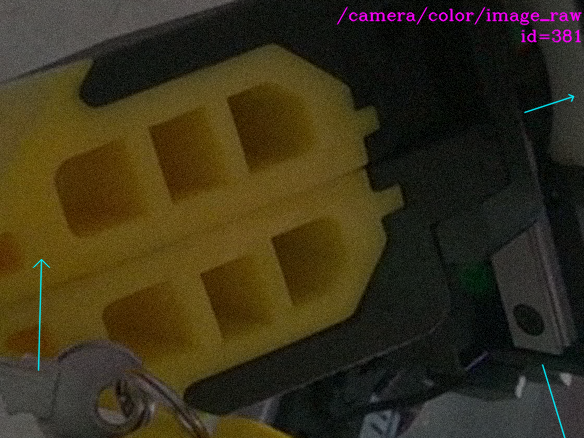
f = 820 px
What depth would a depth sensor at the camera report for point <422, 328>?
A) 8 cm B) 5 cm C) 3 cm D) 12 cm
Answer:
D)
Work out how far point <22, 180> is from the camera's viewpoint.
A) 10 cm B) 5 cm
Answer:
A)
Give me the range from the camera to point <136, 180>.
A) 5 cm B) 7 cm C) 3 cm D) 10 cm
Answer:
D)
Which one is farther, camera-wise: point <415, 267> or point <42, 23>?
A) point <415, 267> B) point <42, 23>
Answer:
B)
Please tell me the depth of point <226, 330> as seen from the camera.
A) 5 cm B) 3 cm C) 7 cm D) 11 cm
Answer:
D)
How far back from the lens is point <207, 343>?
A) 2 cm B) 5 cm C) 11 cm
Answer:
C)
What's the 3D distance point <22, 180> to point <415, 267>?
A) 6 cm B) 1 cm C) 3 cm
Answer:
A)
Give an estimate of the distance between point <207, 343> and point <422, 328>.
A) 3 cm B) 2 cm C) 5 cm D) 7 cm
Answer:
A)
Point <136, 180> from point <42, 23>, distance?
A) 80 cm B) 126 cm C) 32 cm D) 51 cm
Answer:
C)
